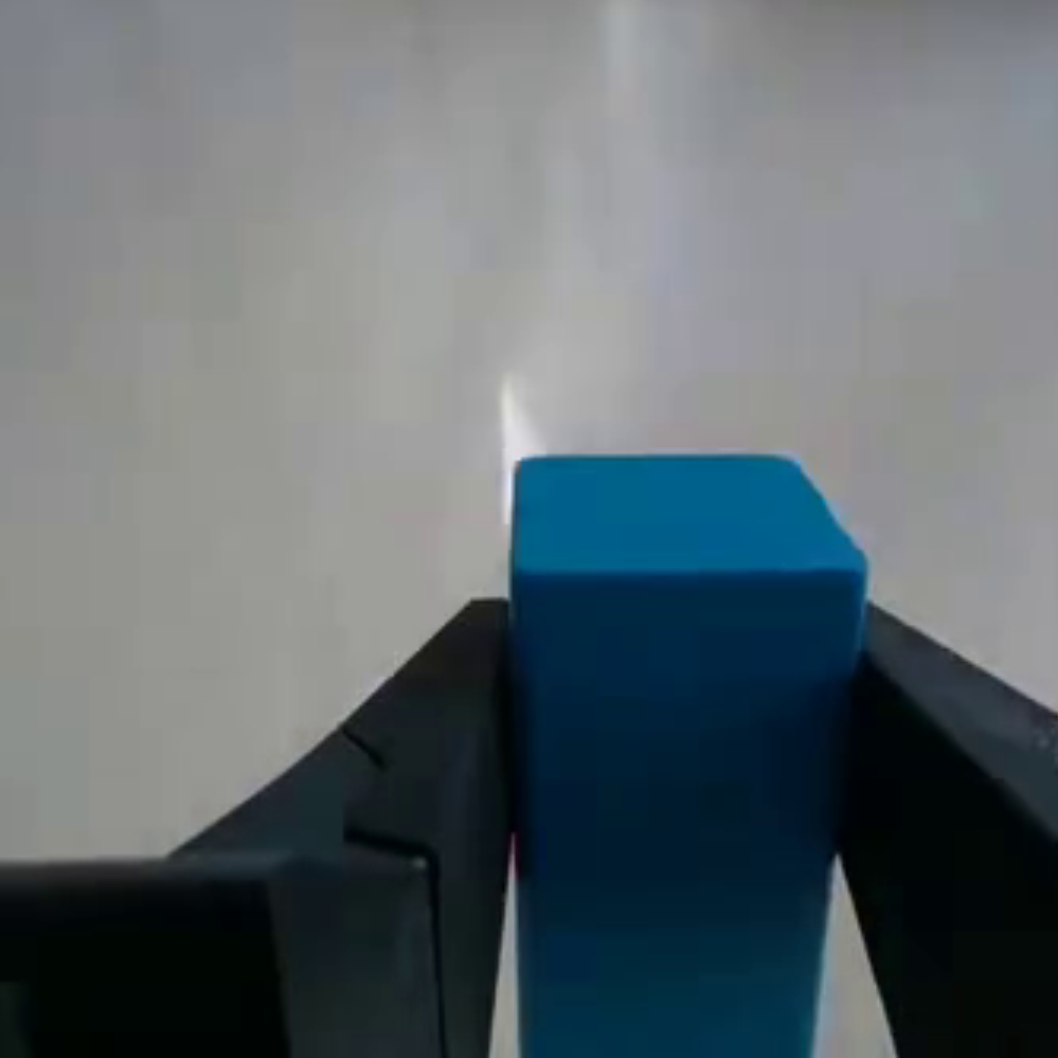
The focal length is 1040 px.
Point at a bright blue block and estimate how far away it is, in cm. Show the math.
Pixel: (684, 725)
Edges: (516, 756), (840, 756)
Apparent size = 840 − 516 = 324 px
Actual size ≈ 2.7 cm
Distance = focal length × actual size / apparent size = 1040 × 2.7 / 324 = 8.7 cm
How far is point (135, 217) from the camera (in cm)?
25.4
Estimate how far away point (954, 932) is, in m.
0.073
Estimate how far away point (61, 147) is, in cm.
26.5
